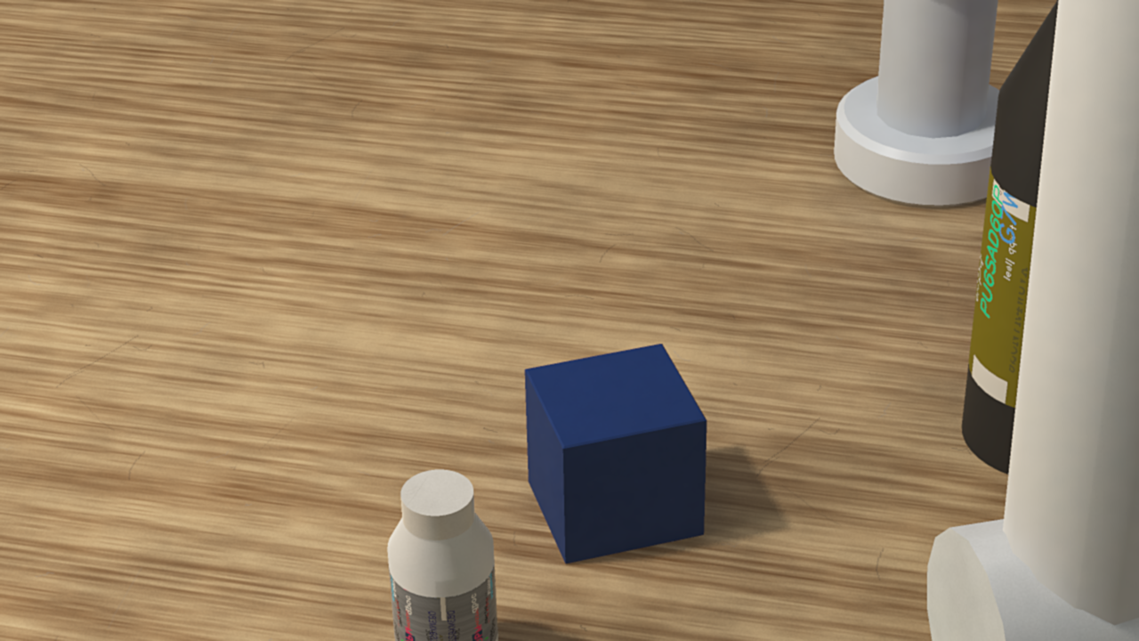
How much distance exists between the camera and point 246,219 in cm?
124.0

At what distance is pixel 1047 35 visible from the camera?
3.061 ft

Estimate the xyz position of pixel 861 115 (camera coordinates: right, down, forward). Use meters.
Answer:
(0.171, -0.120, 1.258)

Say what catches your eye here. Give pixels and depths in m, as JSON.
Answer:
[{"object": "bottle", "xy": [441, 563], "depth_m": 0.884}]

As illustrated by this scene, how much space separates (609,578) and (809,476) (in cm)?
12.1

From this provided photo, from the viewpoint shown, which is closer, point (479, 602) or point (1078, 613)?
point (1078, 613)

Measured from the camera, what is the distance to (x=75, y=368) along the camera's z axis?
1122mm

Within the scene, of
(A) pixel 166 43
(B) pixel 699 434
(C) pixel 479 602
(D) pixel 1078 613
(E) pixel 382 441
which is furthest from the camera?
(A) pixel 166 43

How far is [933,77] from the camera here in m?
1.21

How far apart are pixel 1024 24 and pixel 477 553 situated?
0.70m

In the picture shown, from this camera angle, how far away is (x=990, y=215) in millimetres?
984

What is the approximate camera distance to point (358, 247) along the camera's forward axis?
1213mm

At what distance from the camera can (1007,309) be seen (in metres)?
0.99

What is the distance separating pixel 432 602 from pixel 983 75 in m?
0.51

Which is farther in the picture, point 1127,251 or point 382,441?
point 382,441

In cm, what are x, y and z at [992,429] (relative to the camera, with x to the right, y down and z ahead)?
(20.3, 5.2, 103.2)

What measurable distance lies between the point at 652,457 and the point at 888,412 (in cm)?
16.7

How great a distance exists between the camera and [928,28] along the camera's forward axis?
1198 millimetres
